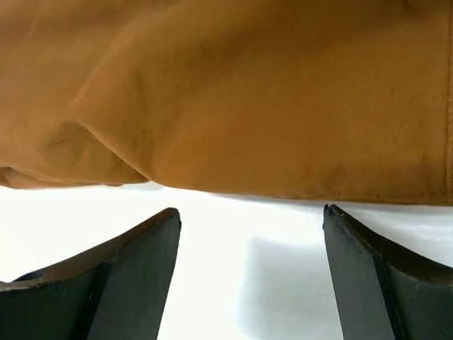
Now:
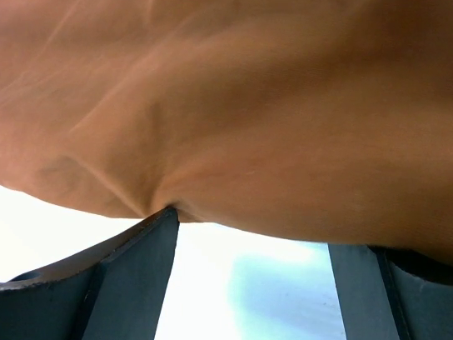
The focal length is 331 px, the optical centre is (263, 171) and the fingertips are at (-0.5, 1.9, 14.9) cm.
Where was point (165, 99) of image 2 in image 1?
[144, 65]
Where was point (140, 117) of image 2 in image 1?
[126, 84]
